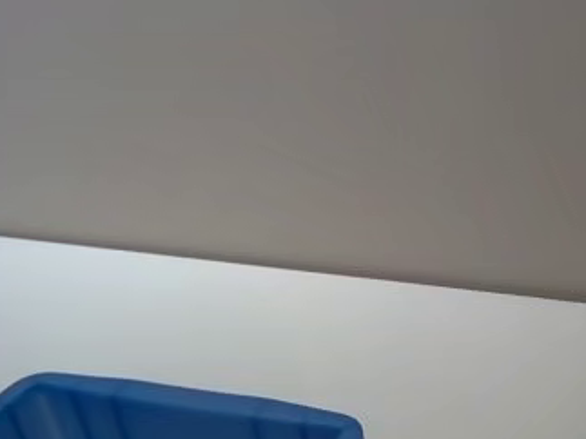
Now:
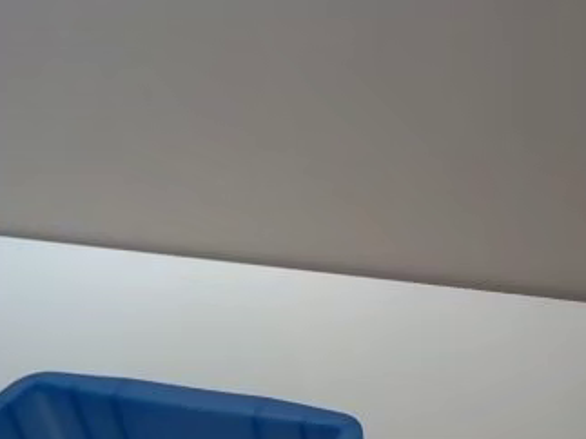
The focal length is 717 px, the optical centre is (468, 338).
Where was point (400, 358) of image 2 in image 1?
[399, 358]
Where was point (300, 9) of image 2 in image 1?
[299, 10]
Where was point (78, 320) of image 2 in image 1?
[78, 320]
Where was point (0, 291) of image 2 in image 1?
out of view
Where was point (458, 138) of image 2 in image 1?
[457, 139]
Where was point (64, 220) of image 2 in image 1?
[63, 220]
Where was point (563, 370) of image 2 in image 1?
[562, 371]
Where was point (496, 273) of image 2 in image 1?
[495, 273]
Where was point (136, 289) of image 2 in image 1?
[136, 289]
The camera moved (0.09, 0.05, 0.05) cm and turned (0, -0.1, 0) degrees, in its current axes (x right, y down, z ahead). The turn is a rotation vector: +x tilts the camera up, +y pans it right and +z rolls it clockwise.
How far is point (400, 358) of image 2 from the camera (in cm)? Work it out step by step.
Same point in image 1: (399, 358)
Lens distortion: small
Corrected for the turn = (399, 358) rotated by (0, 0.1, 0) degrees = (400, 358)
Disparity in x = 400 - 400 = 0 px, too small to triangulate
Depth ≈ 47.5 cm
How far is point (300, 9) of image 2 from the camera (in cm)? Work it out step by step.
Same point in image 1: (299, 10)
Lens distortion: small
Corrected for the turn = (299, 10) rotated by (0, 0.1, 0) degrees = (300, 10)
Disparity in y = 10 - 9 = 1 px, too small to triangulate
Depth ≈ 47.0 cm
